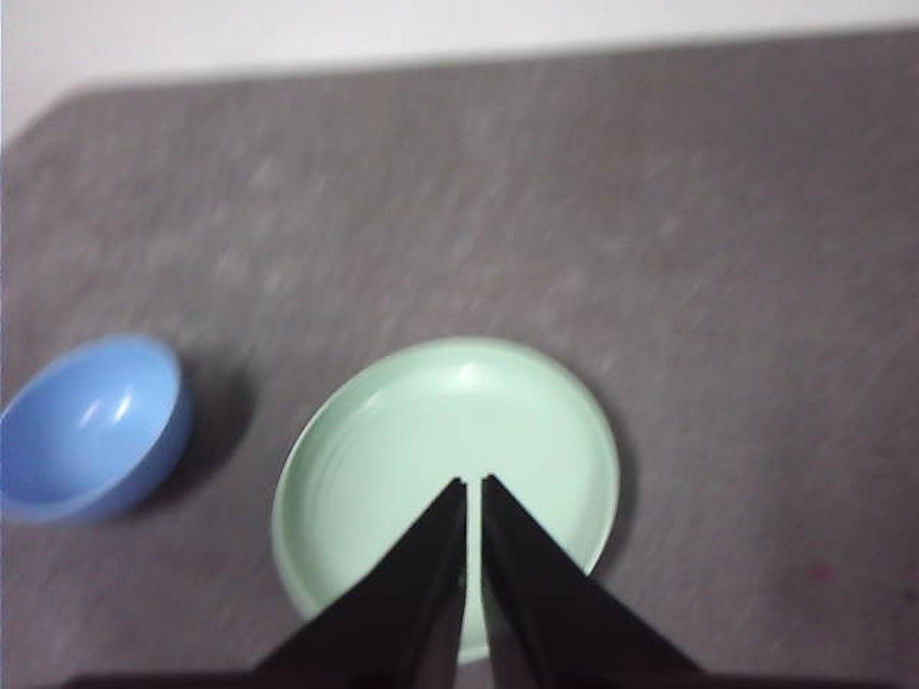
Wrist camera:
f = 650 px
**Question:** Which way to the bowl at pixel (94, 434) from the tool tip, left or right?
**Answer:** Left.

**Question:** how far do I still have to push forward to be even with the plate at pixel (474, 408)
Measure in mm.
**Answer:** 278 millimeters.

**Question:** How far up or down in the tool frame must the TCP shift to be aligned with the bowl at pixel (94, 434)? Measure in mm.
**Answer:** Down by 158 millimeters.

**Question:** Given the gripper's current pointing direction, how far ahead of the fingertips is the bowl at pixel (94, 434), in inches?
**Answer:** 12.1 inches.

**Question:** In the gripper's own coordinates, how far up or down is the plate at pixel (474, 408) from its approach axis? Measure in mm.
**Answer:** Down by 123 millimeters.

